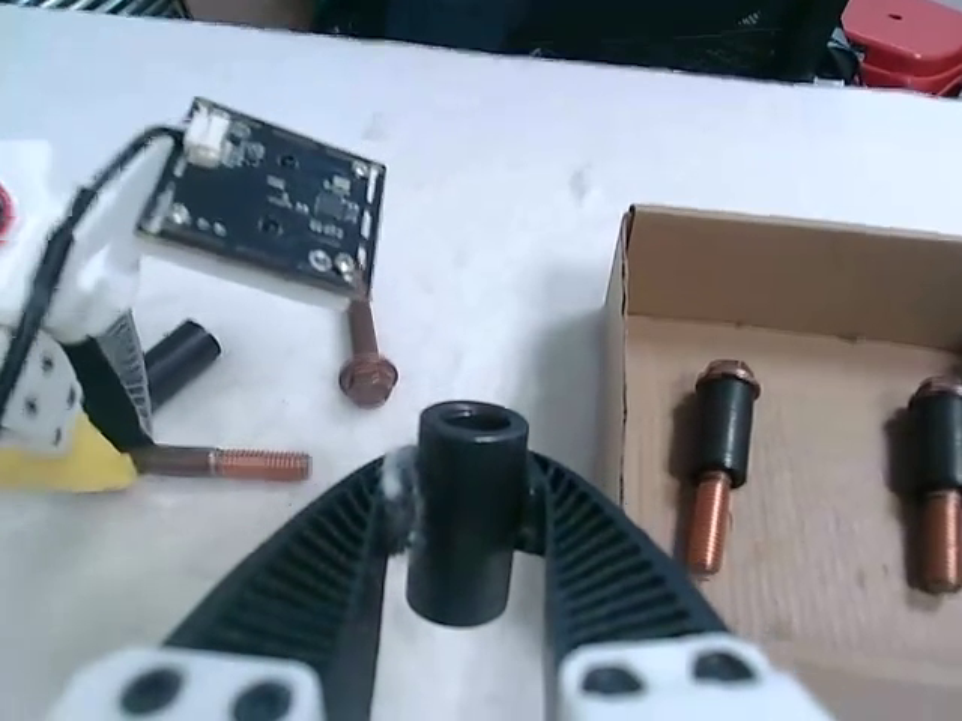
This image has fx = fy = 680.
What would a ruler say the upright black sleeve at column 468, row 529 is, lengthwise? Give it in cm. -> 4.1 cm
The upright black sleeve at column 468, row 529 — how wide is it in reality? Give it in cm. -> 2.0 cm
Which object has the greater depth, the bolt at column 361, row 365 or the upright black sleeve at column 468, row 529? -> The bolt
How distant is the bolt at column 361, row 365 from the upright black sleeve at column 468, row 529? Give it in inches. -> 5.1 in
